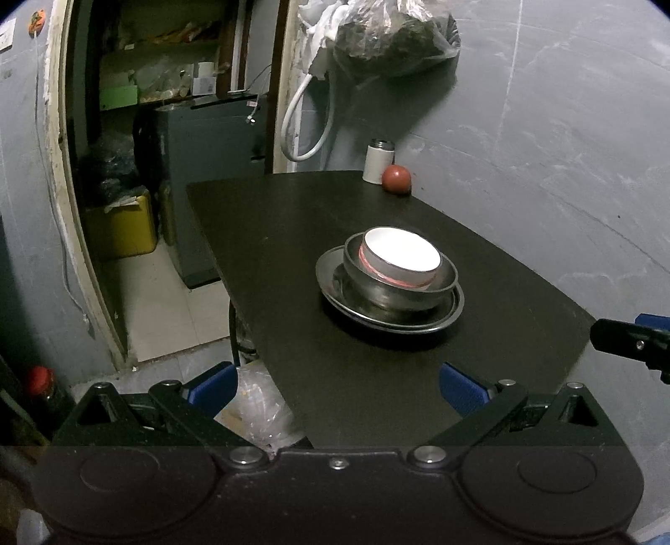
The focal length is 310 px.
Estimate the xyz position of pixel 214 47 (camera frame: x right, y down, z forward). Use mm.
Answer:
(-833, -1608, 1490)

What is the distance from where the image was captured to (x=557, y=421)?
6.3 centimetres

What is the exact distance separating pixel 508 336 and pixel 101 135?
2.228 metres

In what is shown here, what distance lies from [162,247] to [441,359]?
192.3 centimetres

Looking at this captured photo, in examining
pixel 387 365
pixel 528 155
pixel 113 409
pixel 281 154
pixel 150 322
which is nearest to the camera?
pixel 113 409

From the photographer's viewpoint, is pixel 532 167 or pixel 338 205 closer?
pixel 532 167

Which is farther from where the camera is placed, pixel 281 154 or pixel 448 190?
pixel 281 154

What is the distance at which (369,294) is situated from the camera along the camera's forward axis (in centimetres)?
30.8

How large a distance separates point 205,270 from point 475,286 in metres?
1.372

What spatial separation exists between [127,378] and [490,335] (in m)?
1.272

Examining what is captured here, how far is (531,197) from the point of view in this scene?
18.67 inches

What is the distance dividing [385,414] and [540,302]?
0.335 meters

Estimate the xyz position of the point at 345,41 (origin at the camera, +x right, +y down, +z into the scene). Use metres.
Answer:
(0.013, -0.532, 0.517)

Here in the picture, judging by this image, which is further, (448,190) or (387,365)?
(448,190)

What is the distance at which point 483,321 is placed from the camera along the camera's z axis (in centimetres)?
36.4

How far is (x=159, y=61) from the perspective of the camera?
4.403 ft

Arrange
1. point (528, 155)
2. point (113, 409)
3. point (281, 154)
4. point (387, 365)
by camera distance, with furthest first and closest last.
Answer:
point (281, 154)
point (528, 155)
point (387, 365)
point (113, 409)

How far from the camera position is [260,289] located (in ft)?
1.180

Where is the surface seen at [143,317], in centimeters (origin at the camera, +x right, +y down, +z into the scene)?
(-93.7, 13.4, 127.9)

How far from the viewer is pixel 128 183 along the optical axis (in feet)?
4.567

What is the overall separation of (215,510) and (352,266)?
28.1 cm

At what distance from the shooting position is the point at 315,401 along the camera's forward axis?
0.818ft

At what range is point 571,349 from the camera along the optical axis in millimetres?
334
